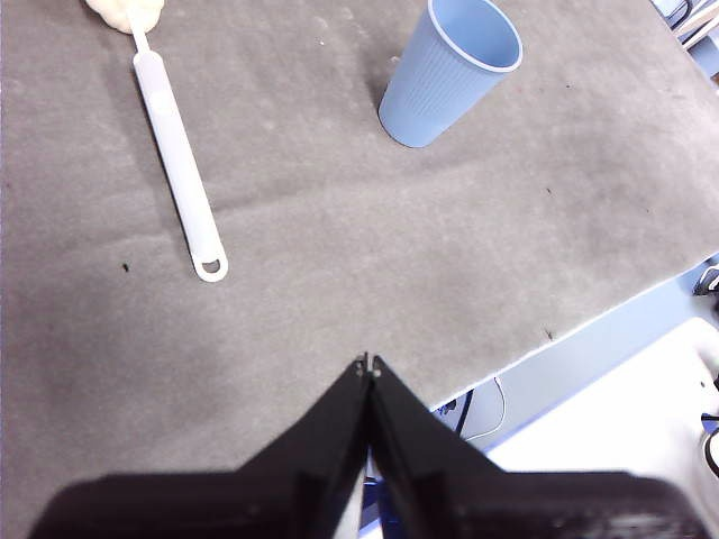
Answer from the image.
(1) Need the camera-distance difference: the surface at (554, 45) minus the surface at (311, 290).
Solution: 30.4 cm
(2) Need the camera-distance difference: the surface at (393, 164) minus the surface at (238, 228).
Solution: 9.1 cm
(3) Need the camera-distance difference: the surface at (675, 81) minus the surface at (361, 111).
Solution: 31.7 cm
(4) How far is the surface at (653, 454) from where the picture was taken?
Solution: 41.2 cm
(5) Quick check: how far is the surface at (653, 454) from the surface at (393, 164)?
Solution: 31.6 cm
